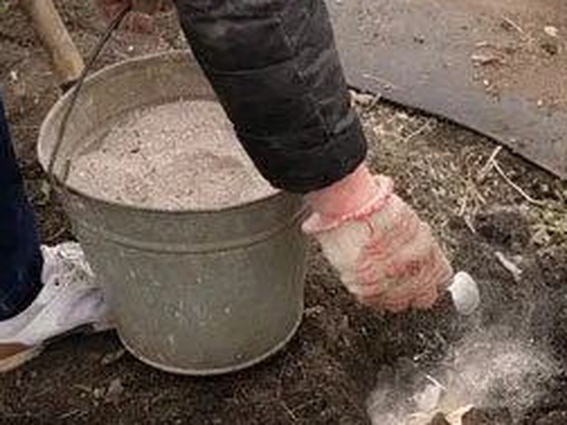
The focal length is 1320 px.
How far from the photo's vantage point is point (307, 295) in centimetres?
324

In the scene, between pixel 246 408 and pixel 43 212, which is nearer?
pixel 246 408

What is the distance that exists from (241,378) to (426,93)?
1.23 meters

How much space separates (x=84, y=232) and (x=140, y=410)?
0.49 meters

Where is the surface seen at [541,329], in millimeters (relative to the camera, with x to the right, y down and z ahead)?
(632, 287, 3203)

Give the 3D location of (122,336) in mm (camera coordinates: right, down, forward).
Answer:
(-361, 280, 3018)

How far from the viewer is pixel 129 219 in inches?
102

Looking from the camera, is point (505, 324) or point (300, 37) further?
point (505, 324)

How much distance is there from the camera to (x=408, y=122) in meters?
3.82

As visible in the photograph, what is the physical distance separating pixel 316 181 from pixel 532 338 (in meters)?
1.21

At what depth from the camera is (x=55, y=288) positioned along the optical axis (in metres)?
3.10

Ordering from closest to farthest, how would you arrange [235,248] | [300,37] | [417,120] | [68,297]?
[300,37] < [235,248] < [68,297] < [417,120]

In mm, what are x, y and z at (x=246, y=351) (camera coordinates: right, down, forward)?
(-82, 309, 2931)

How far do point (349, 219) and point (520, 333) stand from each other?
1102 mm

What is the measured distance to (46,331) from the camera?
3.10 m

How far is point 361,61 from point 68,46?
1.26 metres

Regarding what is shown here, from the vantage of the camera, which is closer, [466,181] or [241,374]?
[241,374]

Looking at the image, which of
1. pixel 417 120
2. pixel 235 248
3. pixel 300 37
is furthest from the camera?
pixel 417 120

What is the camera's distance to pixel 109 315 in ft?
10.3

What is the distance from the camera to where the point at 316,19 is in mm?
2062

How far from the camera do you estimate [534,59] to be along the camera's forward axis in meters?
3.99

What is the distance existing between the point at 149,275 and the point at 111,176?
0.82ft

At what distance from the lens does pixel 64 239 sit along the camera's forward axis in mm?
3509
